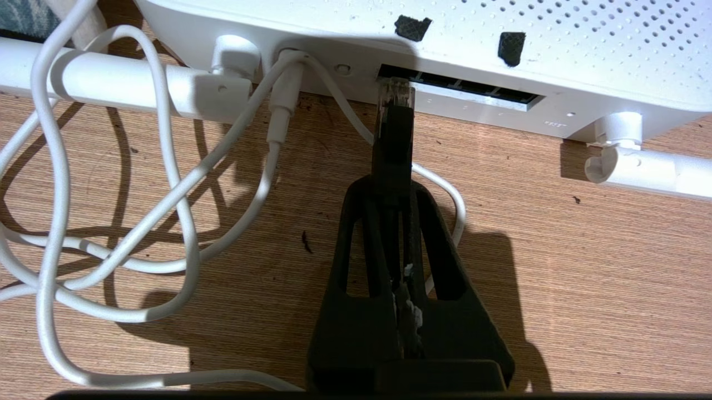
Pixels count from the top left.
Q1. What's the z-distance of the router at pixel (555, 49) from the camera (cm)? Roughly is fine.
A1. The camera is 11 cm from the router at pixel (555, 49).

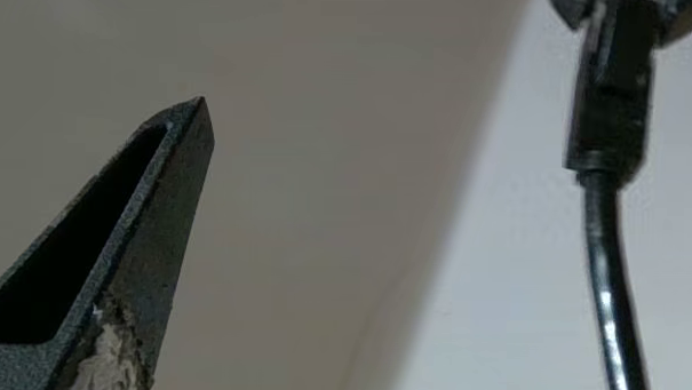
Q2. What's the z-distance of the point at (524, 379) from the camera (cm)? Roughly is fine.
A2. The camera is 41 cm from the point at (524, 379).

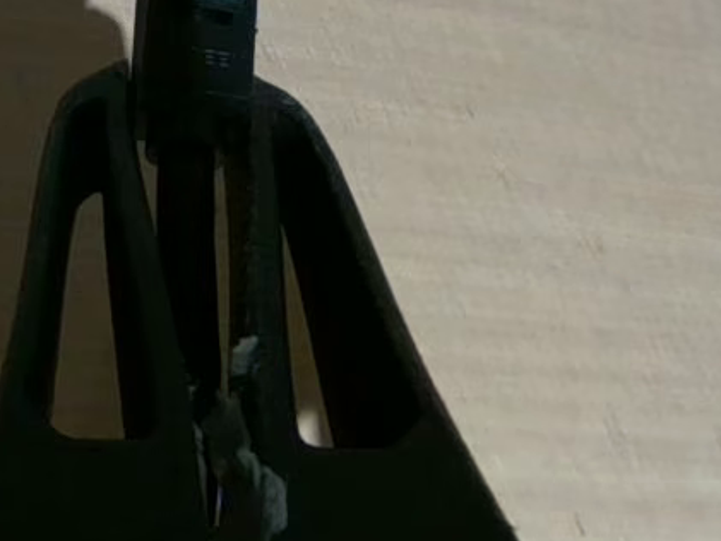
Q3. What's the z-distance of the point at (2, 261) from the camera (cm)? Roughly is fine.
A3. The camera is 20 cm from the point at (2, 261).

